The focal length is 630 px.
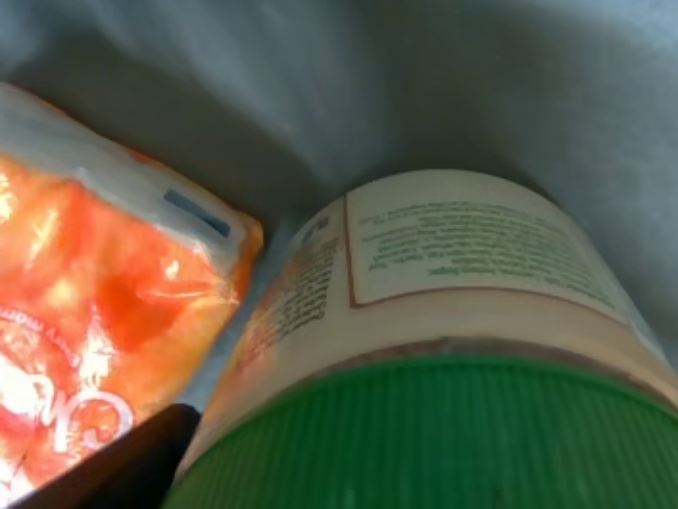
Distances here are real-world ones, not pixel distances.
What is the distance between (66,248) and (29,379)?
0.023 meters

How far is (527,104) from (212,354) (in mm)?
75

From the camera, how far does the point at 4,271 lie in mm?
101

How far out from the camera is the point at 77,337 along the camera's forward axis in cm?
10.5

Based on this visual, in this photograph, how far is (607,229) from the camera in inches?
4.48

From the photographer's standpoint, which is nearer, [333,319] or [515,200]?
[333,319]

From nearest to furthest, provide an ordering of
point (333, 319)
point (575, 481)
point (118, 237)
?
point (575, 481), point (333, 319), point (118, 237)

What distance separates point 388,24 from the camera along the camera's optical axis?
10.5 centimetres

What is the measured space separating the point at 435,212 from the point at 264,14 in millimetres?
46

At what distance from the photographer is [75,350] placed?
0.346 feet

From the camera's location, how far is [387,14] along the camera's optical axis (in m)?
0.104

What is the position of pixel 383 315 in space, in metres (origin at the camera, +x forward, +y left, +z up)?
(0.071, -0.005, -0.007)

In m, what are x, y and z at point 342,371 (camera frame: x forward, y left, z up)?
(0.065, -0.001, -0.012)

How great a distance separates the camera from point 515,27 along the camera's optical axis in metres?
0.102

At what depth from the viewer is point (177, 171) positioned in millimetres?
118

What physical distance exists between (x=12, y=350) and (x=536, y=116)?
9.4cm

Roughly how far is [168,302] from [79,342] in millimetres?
15

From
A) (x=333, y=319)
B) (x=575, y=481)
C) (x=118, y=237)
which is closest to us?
(x=575, y=481)

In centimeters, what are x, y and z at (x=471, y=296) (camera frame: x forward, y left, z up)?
(7.1, -1.5, -0.5)

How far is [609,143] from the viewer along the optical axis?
0.107 metres

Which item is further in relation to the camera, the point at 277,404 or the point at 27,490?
the point at 27,490

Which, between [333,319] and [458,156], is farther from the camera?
[458,156]
